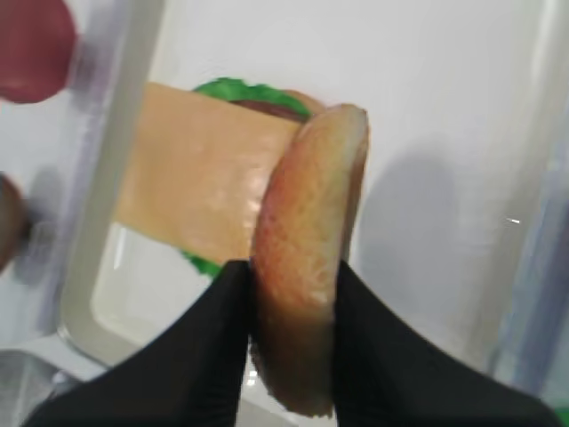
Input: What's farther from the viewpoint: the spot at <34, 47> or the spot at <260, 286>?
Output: the spot at <34, 47>
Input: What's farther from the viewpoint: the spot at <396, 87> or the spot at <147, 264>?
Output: the spot at <147, 264>
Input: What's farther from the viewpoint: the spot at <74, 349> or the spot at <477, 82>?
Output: the spot at <74, 349>
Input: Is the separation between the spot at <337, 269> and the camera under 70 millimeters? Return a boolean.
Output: false
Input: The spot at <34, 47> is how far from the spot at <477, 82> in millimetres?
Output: 262 millimeters
